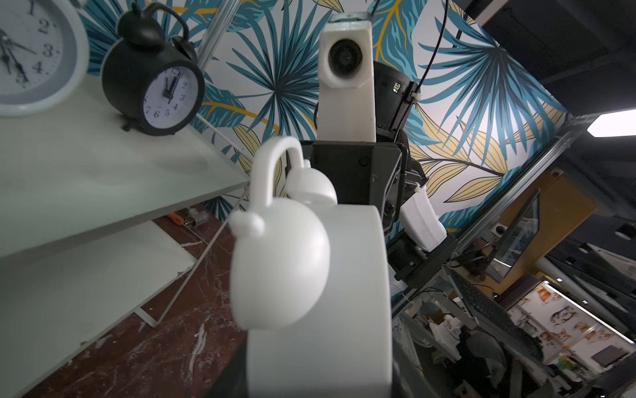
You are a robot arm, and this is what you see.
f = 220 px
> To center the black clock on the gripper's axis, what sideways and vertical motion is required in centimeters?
15.9 cm to the left and 8.1 cm up, then it's aligned.
